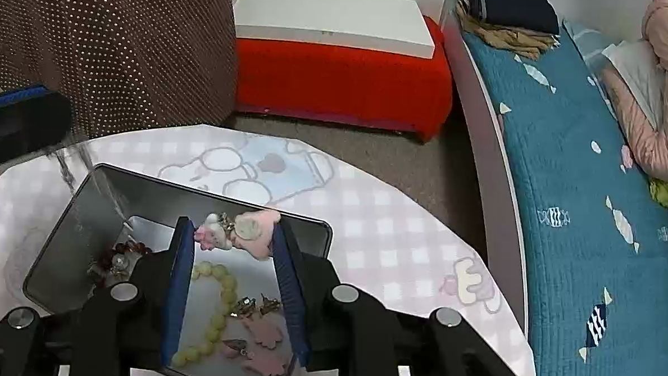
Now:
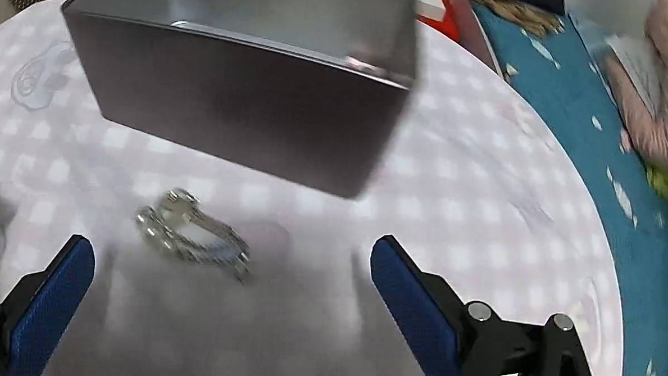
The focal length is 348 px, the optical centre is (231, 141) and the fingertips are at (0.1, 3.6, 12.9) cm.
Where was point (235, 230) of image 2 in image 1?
out of view
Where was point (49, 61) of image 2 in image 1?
[29, 252]
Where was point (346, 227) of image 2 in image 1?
out of view
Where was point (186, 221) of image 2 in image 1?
out of view
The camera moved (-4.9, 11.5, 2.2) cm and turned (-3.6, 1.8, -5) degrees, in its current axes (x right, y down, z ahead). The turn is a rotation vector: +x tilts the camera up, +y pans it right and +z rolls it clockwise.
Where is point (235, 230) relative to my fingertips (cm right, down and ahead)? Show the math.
Same point in image 1: out of view, so can't triangulate
Depth: about 13.9 cm
Right of the camera = (x - centre x) * depth / focal length = (235 - 231) * 13.9 / 348 = 0.2 cm
Down from the camera = (y - centre y) * depth / focal length = (230 - 141) * 13.9 / 348 = 3.6 cm
Offset = (right, down, depth) - fingertips = (0.2, 3.6, 13.9) - (0.1, 3.6, 12.9) = (0.1, 0.0, 1.0) cm
Is that point where the fingertips would close? maybe
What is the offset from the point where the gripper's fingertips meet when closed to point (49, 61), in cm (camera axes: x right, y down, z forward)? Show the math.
Same point in image 1: (29, 252)
Lens distortion: too large to triangulate
Depth: about 21.2 cm
Right of the camera: about -12.5 cm
Down from the camera: about -5.5 cm
Offset = (right, down, depth) - fingertips = (-12.5, -5.5, 21.2) - (0.1, 3.6, 12.9) = (-12.6, -9.1, 8.3) cm
Is that point where the fingertips would close? no
